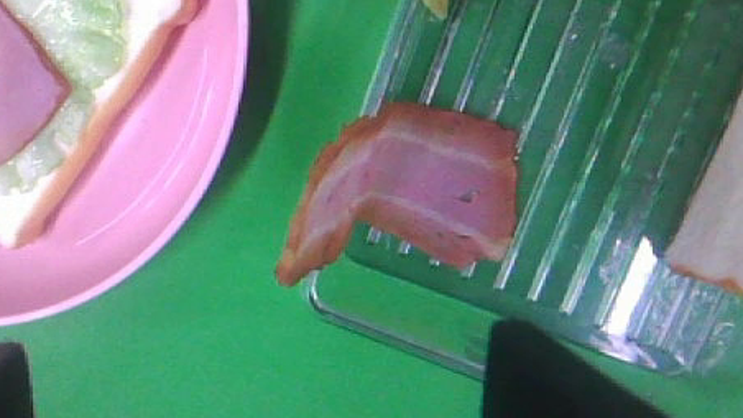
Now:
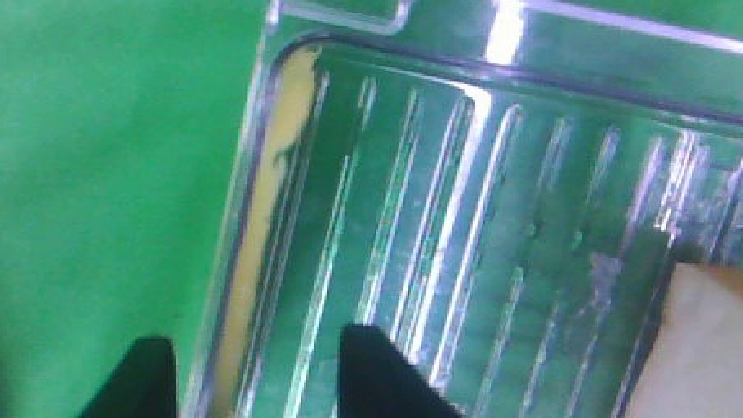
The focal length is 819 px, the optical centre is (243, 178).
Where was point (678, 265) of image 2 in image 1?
out of view
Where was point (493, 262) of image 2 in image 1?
out of view
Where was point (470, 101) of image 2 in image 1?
out of view
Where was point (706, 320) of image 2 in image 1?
out of view
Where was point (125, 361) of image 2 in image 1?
on the gripper
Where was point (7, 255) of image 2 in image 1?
out of view
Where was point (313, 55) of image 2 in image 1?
out of view
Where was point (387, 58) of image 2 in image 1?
out of view
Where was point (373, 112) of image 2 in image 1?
out of view
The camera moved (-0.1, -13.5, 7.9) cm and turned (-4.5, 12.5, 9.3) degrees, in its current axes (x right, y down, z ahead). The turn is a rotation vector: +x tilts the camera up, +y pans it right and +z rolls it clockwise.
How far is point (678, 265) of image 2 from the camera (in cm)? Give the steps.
Same point in image 1: out of view, so can't triangulate
Depth by eye ~ 18.7 cm
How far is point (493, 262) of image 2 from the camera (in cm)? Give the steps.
Same point in image 1: out of view, so can't triangulate
Depth by eye ~ 19.0 cm
